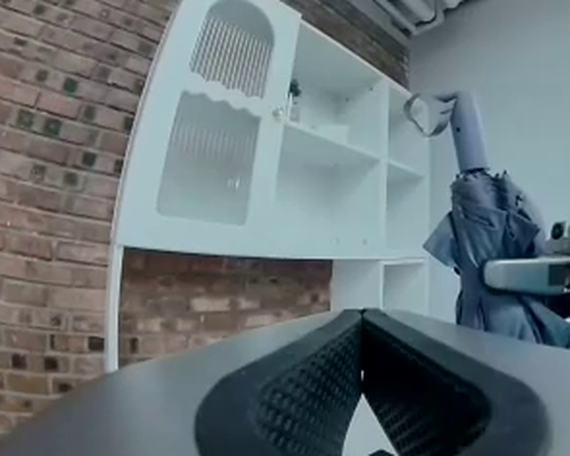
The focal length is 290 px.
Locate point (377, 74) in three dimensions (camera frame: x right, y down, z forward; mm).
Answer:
(309, -535, 884)

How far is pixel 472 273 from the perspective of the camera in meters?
0.229

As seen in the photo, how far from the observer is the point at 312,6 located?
3.581ft

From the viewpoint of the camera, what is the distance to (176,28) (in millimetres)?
512

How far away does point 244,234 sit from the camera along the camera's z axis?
615 mm

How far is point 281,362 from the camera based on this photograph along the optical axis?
0.247 ft

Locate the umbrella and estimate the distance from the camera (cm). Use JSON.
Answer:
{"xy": [484, 242], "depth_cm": 22.0}

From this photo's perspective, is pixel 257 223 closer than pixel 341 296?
Yes

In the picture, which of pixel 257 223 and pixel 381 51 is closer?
pixel 257 223

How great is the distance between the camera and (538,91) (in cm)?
87.9

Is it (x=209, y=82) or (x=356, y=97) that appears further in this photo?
(x=356, y=97)

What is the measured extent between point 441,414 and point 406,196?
1.145 metres

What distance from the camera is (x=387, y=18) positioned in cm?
134.9

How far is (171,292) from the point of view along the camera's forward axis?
0.850 meters

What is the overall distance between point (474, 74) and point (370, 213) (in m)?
1.027

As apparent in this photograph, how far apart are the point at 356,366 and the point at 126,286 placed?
82.6 cm

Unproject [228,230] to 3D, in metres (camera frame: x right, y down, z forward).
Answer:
(-0.112, 0.007, 0.598)

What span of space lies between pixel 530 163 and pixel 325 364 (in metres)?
1.362
